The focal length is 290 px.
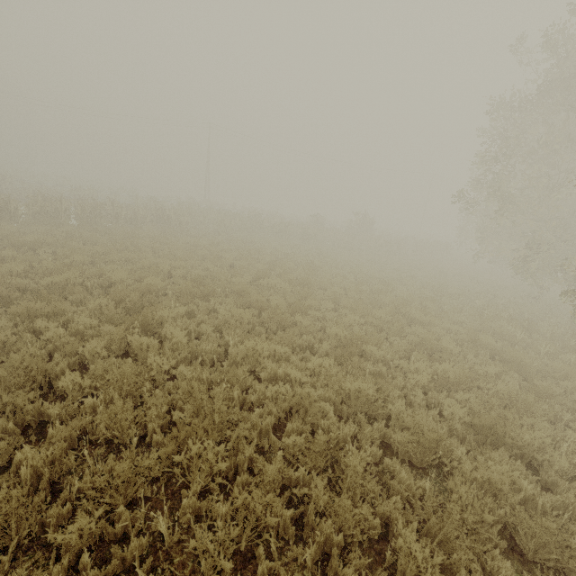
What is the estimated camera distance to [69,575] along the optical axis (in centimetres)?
277

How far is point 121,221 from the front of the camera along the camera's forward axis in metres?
19.6

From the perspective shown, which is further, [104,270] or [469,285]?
[469,285]

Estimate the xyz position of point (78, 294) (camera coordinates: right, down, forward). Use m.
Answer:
(-5.72, 0.18, 7.88)

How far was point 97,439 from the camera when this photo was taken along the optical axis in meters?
4.20

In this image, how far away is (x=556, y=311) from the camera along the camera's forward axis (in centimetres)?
1484

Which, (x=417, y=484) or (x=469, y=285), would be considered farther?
(x=469, y=285)

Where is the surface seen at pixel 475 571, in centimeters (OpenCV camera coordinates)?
(204, 308, 313)

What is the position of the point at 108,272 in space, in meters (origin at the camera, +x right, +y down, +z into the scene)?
(-6.46, -0.57, 10.36)

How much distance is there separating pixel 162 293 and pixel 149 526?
7.25 metres

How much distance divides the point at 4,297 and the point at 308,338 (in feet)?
26.4

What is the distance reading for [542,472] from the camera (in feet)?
15.3

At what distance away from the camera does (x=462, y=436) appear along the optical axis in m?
5.32

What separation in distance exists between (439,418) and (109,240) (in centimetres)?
1624

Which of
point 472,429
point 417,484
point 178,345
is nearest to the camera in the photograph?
point 417,484

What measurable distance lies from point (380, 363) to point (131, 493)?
5.70m

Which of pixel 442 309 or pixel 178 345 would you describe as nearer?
pixel 178 345

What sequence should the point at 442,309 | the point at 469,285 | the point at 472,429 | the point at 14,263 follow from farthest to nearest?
the point at 469,285 → the point at 442,309 → the point at 14,263 → the point at 472,429

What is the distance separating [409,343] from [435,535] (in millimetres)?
5621

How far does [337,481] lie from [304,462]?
701 mm

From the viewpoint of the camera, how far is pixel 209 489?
12.4 ft

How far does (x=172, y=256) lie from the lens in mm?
13328
